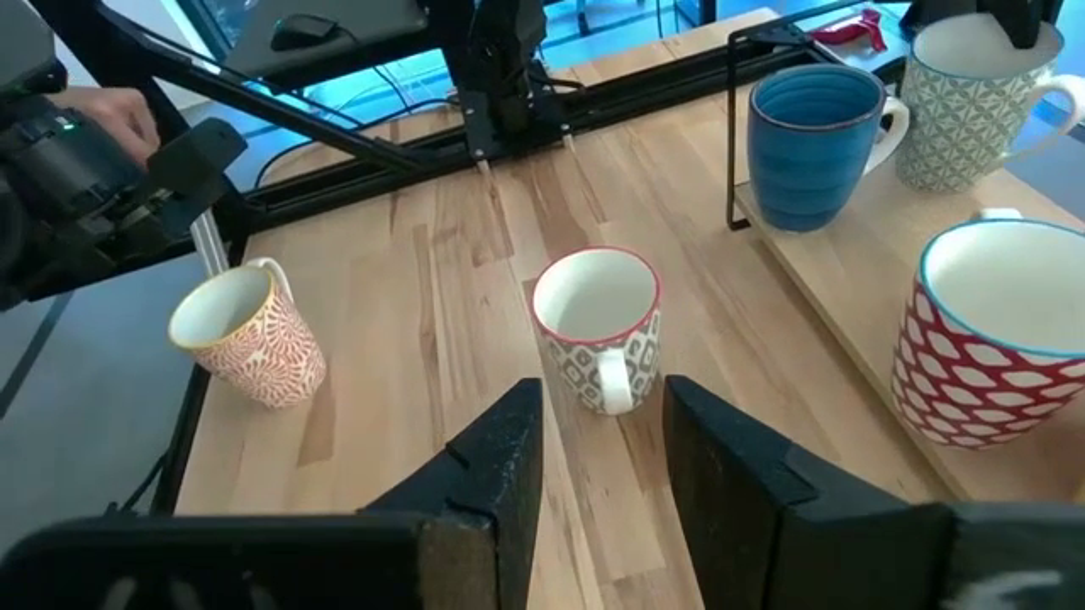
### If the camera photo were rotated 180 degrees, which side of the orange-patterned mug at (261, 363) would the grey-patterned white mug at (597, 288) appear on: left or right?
left

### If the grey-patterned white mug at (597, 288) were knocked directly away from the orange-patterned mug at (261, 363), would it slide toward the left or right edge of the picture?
right

